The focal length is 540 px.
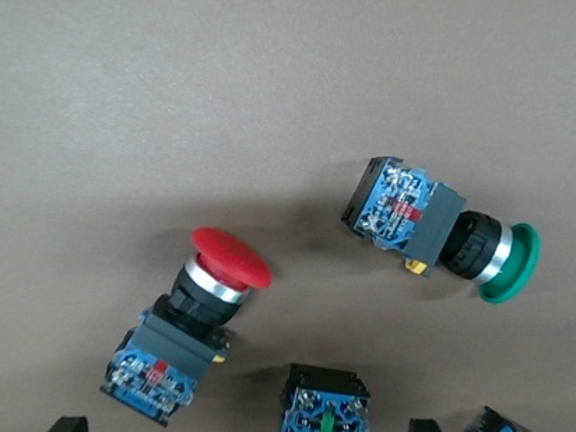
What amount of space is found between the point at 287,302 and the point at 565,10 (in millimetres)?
186

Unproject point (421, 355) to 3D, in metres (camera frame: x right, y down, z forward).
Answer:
(0.065, 0.068, 0.263)

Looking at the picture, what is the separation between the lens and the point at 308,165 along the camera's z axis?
0.246 meters

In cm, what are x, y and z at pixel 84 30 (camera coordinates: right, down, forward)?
(-8.6, -7.9, 23.0)

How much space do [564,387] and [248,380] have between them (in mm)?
160

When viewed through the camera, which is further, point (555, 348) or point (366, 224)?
point (555, 348)

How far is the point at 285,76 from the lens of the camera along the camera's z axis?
241mm

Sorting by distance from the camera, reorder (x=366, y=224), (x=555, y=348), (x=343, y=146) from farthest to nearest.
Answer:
(x=555, y=348)
(x=343, y=146)
(x=366, y=224)

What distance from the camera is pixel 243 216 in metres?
0.246

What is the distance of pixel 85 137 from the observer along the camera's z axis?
0.771 feet

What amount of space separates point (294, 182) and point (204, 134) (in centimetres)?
4.5

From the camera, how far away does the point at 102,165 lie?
9.33 inches

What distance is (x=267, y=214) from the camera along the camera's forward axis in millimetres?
247

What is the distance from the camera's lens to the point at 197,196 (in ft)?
0.797

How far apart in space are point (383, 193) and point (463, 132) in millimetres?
59

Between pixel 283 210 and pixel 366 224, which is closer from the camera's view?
pixel 366 224

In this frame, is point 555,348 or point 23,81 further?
point 555,348

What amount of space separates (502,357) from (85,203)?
212mm

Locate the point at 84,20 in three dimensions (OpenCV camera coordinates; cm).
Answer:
(-8.6, -8.3, 22.9)

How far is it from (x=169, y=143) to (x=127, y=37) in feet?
0.158

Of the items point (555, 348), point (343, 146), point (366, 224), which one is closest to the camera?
point (366, 224)

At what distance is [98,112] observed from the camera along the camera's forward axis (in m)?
0.234

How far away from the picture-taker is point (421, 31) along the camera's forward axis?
0.245 metres
